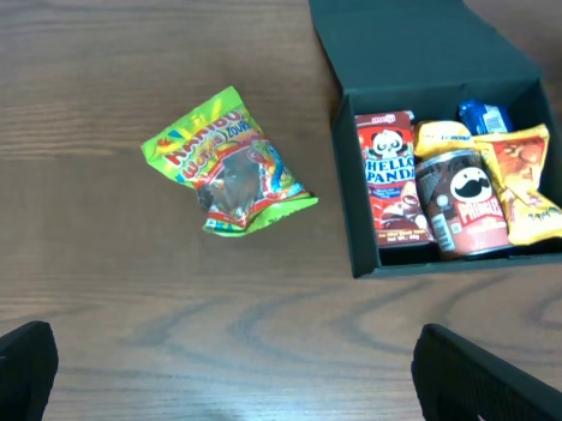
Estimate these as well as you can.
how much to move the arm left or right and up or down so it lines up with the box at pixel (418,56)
8.1 in right, 1.2 in up
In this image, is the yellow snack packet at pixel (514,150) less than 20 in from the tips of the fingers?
yes
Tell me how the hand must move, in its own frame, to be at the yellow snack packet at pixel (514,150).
10.8 in right, 1.7 in down, 11.3 in forward
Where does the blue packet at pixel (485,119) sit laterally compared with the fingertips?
10.7 in right
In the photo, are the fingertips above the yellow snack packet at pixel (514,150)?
no
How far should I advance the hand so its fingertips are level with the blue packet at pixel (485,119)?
about 13.4 in
